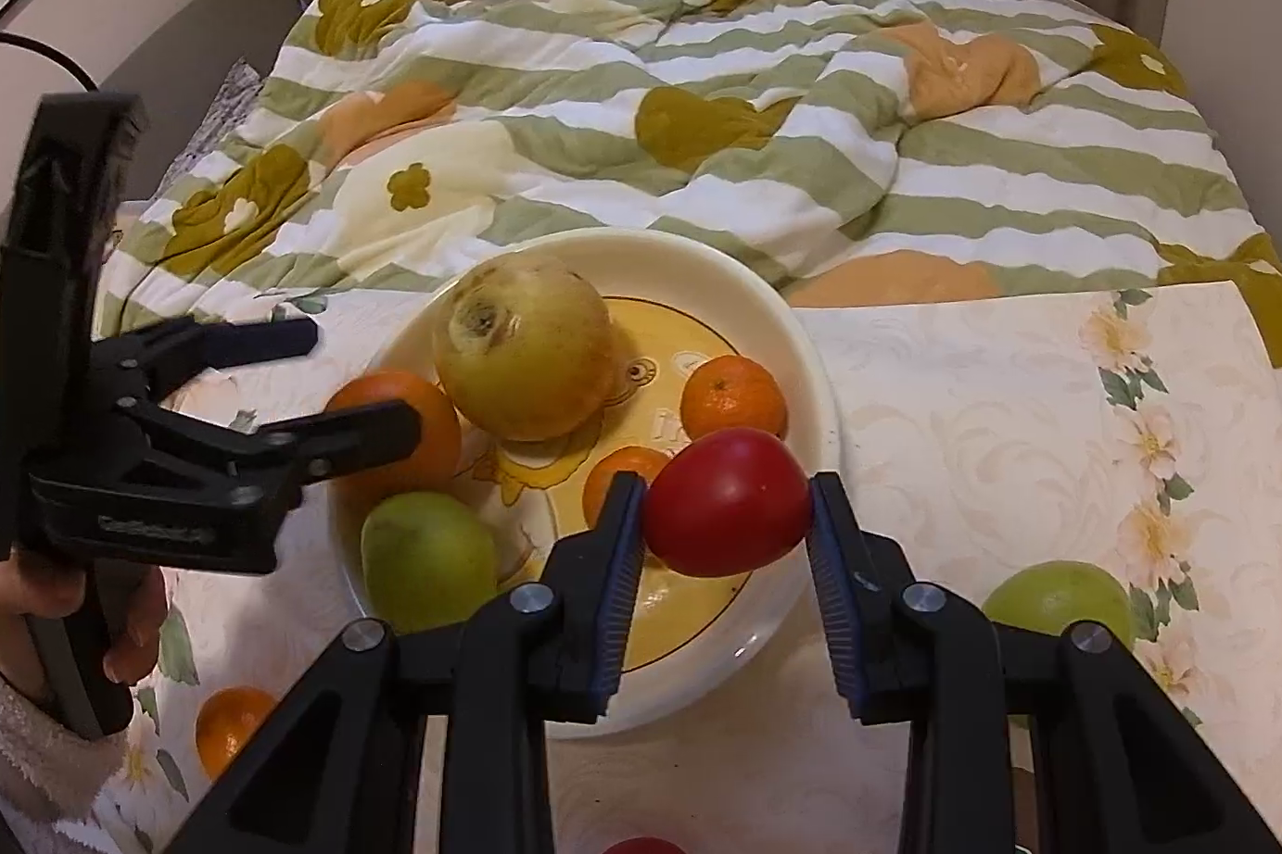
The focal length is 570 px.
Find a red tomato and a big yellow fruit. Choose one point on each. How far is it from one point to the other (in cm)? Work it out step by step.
Red tomato: at (729, 507), depth: about 10.3 cm
Big yellow fruit: at (523, 335), depth: about 18.1 cm
Offset in the image plane: about 7.5 cm
Depth offset = 18.1 - 10.3 = 7.8 cm
Straight-line distance = sqrt(offset in the image plane^2 + depth offset^2) = sqrt(7.5^2 + 7.8^2) = 10.8 cm
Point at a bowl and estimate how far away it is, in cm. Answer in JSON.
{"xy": [682, 302], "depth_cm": 24.3}
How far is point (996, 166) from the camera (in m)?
0.561
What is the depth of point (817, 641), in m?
0.173
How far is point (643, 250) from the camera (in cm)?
24.0
